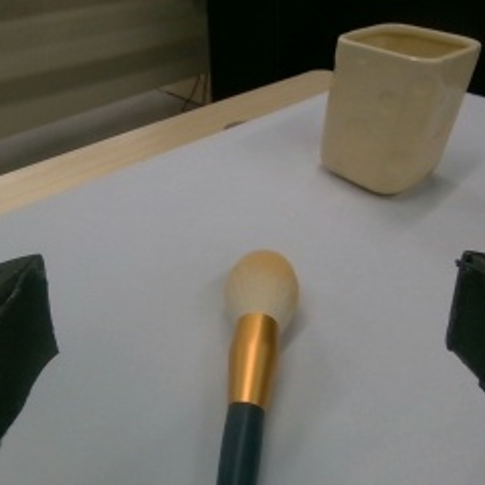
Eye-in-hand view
1. Suppose the gold ferrule exactly fills one box and the cup exactly fills another. Which box holds the gold ferrule, the bigger box or the smaller box?
the smaller box
2. Compared with the cup, is the gold ferrule the object that calls for a wider grip from the robot hand?
no
3. Starting from the centre of the picture, which direction leads toward the cup, left or right?
right
4. Is the cup less or more of a hazard to an arm working on the right side of the view than to one on the left?
more
